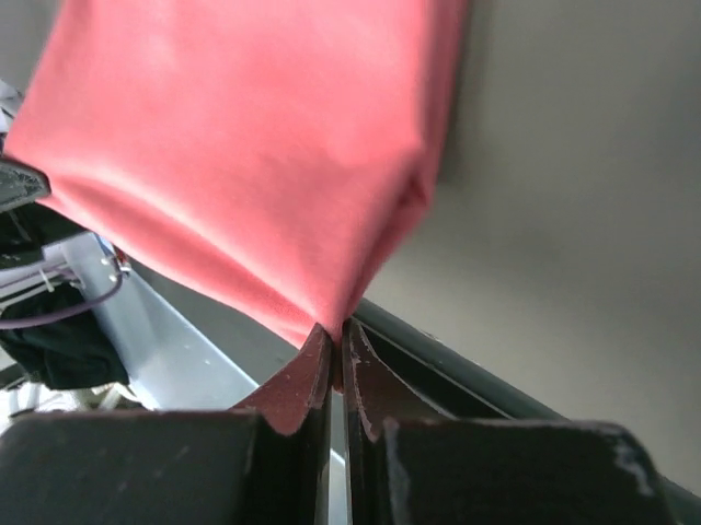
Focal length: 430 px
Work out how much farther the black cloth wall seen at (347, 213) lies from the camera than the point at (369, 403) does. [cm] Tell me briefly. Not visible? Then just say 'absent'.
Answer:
absent
